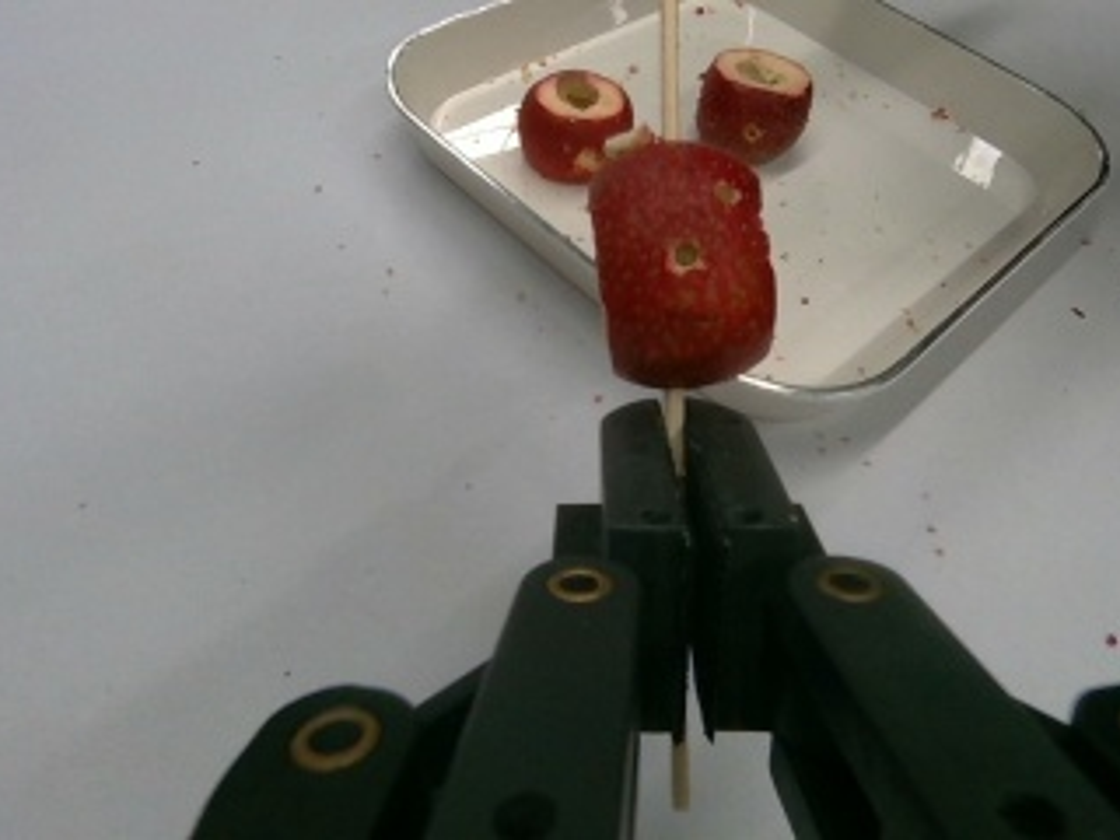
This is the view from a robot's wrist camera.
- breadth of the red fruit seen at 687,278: 17 mm.
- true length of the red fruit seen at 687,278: 24 mm.
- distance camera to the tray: 209 mm.
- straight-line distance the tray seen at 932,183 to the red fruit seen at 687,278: 169 mm.
